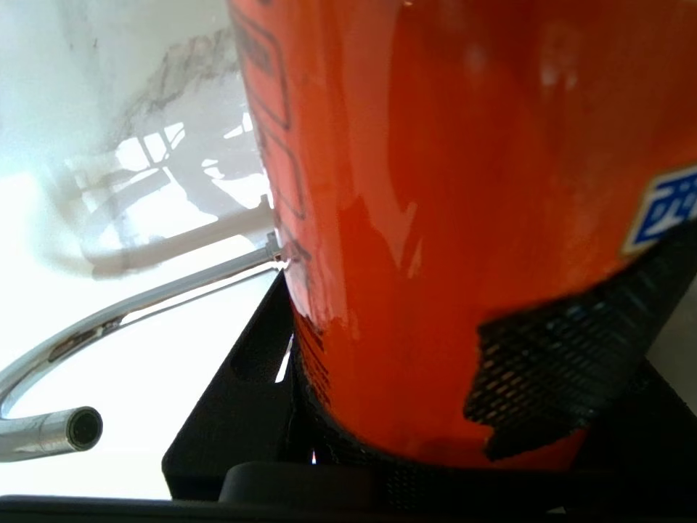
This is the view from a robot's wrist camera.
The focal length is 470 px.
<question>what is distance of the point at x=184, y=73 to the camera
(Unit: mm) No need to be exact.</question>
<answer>408</answer>
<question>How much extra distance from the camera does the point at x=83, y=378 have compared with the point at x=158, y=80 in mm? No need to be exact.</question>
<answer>102</answer>
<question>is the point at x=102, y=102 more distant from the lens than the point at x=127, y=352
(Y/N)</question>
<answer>N</answer>
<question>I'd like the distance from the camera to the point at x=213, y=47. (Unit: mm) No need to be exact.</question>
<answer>405</answer>
